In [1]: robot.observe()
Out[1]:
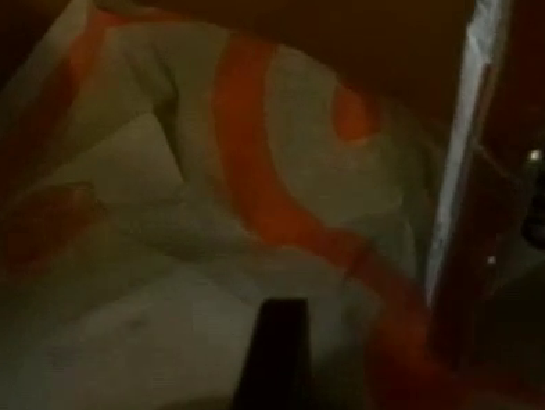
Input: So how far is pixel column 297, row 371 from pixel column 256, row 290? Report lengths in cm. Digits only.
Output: 4.5
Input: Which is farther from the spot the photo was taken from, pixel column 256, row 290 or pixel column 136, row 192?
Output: pixel column 136, row 192
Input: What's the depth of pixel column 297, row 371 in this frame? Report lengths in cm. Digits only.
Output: 13.8
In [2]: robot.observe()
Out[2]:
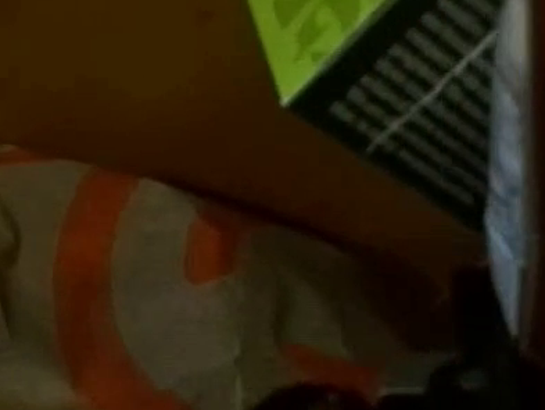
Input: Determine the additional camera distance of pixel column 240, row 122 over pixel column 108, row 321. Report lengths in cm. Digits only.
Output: 5.1
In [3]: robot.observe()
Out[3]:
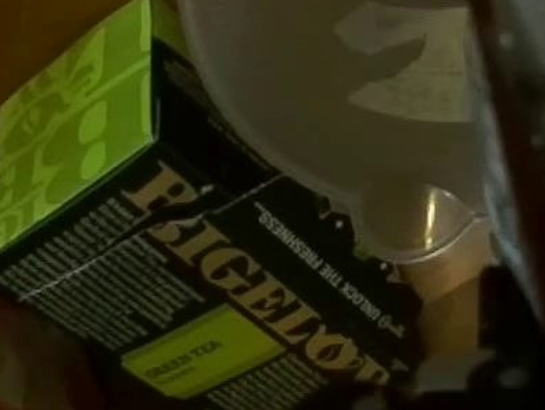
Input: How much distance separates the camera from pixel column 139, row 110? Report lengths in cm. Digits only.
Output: 28.5
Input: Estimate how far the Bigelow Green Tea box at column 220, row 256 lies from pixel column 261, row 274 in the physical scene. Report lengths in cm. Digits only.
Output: 1.5
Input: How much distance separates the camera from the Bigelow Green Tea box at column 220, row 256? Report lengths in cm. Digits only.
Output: 28.8
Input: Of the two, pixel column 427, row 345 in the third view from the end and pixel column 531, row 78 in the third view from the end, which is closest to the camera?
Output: pixel column 531, row 78 in the third view from the end
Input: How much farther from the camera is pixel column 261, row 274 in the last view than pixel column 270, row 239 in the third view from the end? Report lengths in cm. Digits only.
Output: 10.1
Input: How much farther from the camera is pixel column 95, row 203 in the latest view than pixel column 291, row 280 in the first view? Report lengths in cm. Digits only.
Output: 9.7
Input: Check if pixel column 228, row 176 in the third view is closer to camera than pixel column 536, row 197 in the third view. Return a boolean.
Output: false
